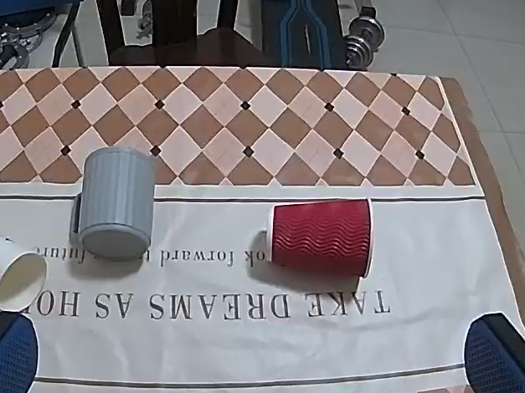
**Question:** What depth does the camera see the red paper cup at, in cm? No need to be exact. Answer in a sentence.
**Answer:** The image puts the red paper cup at a depth of 53 centimeters.

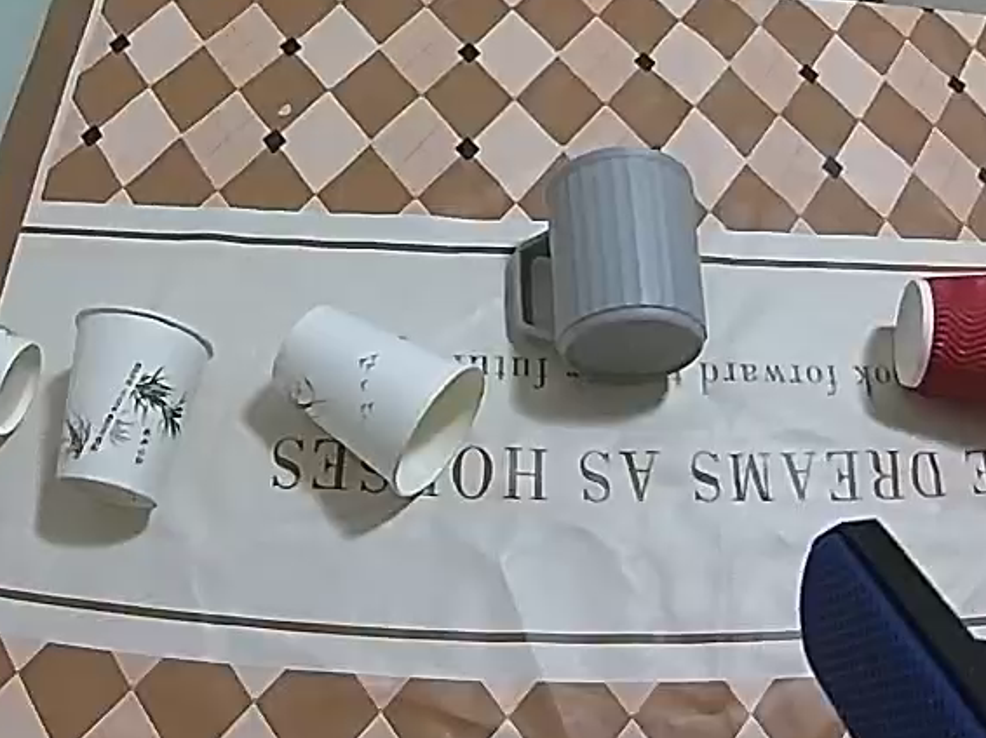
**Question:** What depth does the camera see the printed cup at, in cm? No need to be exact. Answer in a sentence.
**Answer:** The image puts the printed cup at a depth of 50 centimeters.

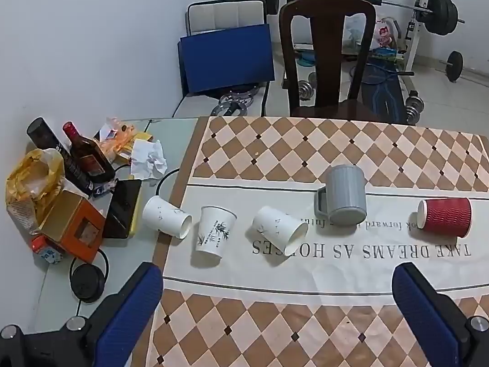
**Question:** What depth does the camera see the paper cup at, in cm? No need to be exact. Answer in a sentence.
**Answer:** The image puts the paper cup at a depth of 49 centimeters.

